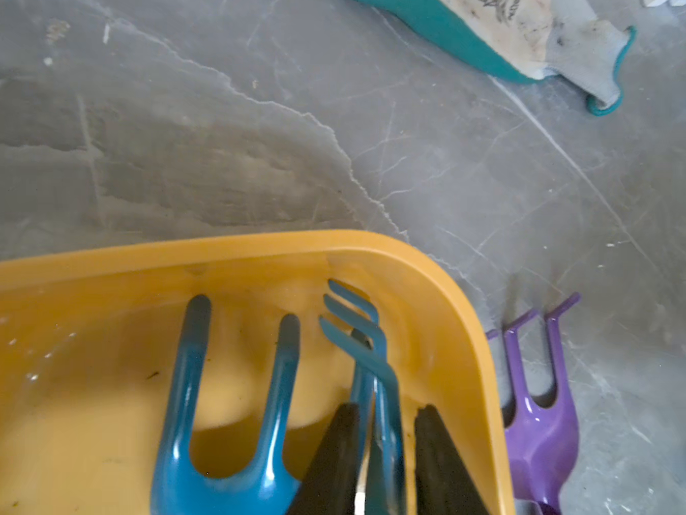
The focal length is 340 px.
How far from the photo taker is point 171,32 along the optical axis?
0.15 meters

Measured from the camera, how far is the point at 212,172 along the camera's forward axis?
0.15 metres

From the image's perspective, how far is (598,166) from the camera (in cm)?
21.4

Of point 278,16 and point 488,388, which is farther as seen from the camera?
point 278,16

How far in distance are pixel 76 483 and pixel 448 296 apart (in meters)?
0.14

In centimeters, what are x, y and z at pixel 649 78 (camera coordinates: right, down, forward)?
(24.3, -13.3, 23.5)

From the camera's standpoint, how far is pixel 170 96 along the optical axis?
15.3 cm

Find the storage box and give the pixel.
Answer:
(228,246)

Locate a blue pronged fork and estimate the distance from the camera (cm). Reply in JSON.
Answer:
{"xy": [218, 484], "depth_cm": 13.4}

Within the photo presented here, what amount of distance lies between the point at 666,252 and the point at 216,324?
302 mm

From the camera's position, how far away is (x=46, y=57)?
14.3 centimetres

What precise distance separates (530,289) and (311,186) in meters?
0.14

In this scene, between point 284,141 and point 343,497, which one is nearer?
point 343,497

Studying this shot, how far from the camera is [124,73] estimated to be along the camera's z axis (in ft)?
0.49

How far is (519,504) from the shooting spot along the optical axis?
0.19 metres

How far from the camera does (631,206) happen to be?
0.723ft

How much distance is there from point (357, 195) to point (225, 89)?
0.249ft

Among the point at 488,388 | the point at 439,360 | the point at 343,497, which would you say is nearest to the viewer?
the point at 343,497

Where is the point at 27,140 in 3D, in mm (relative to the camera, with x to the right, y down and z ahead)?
(-118, -42, 140)
